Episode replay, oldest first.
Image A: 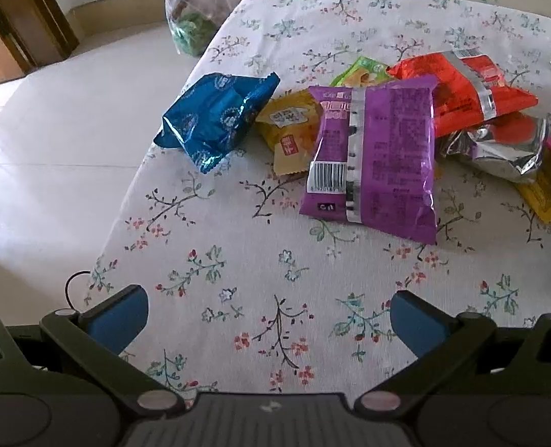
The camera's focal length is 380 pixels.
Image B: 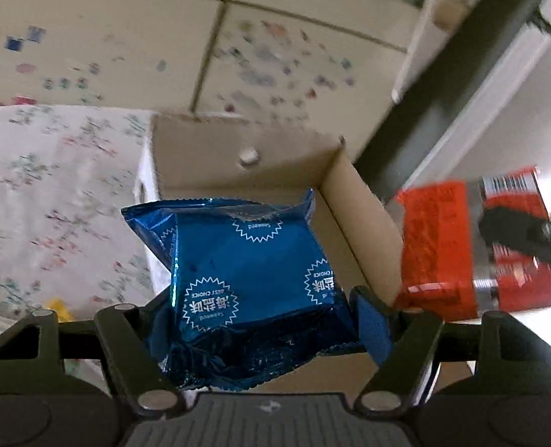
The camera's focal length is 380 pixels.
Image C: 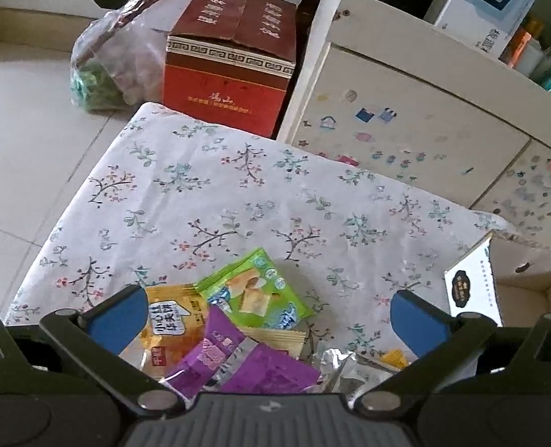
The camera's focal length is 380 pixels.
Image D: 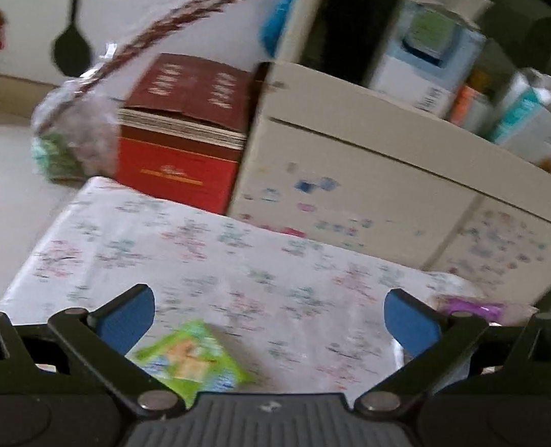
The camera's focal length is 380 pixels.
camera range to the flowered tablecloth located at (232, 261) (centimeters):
39.7
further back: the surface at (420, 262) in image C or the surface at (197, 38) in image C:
surface at (197, 38) in image C
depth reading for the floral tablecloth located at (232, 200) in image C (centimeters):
36.9
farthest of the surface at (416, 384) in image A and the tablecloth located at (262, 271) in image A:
tablecloth located at (262, 271) in image A
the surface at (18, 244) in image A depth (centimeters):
65.0
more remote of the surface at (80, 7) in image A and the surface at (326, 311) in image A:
surface at (80, 7) in image A
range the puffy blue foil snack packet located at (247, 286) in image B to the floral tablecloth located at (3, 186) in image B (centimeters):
26.4
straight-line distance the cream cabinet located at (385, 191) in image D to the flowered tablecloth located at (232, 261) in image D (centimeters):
18.0
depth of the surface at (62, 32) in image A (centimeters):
94.3
